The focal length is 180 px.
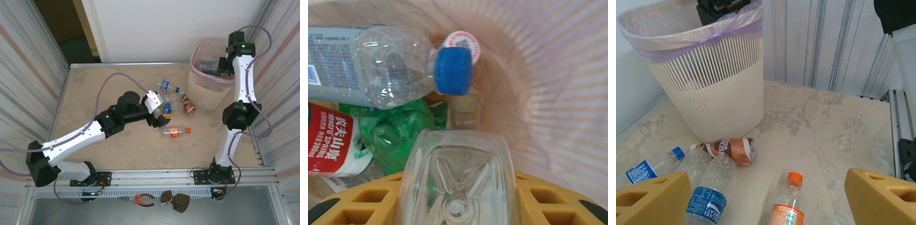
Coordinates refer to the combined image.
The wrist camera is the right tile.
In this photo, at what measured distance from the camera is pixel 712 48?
11.62 inches

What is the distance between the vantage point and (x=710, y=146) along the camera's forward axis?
42.8 cm

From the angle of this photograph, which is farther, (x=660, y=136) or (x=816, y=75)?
(x=816, y=75)

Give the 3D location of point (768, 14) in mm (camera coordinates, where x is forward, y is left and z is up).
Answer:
(594, -15, 315)

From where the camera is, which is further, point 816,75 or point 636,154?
point 816,75

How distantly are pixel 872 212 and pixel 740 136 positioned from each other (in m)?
0.43

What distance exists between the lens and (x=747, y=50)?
335mm

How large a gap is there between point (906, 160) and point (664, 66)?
0.53m

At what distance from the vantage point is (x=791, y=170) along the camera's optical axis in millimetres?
418

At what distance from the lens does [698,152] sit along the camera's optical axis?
0.41 m

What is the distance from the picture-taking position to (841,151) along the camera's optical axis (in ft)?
1.45

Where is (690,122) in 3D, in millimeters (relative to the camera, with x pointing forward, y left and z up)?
(412, 167, -24)

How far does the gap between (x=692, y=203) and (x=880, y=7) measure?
1.304 ft

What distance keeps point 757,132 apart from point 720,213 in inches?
8.91

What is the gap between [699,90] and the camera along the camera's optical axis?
0.34 m

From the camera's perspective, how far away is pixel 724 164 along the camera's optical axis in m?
0.38

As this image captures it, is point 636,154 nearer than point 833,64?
Yes
